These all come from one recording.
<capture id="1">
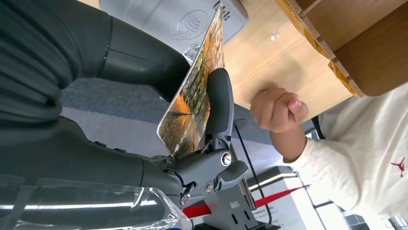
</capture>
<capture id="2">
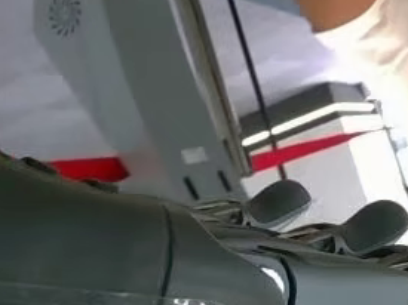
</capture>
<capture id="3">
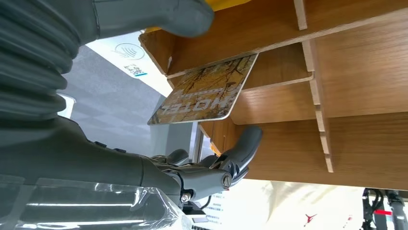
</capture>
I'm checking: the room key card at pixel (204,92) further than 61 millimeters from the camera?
yes
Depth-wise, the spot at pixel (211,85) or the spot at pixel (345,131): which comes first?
the spot at pixel (211,85)
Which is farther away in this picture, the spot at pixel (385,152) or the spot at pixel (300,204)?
the spot at pixel (300,204)
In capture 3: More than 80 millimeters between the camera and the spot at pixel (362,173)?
yes
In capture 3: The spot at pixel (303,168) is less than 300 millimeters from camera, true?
yes
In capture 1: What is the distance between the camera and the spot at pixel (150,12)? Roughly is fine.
roughly 175 millimeters
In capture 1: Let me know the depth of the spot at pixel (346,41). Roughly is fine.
roughly 202 millimeters
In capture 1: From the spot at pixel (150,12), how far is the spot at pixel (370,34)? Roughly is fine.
roughly 202 millimeters
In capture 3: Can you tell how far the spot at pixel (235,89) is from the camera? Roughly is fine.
roughly 102 millimeters
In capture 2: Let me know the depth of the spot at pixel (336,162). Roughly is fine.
roughly 5331 millimeters
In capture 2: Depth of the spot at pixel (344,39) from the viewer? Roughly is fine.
roughly 737 millimeters
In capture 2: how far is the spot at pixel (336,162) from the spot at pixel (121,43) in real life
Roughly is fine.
roughly 4279 millimeters
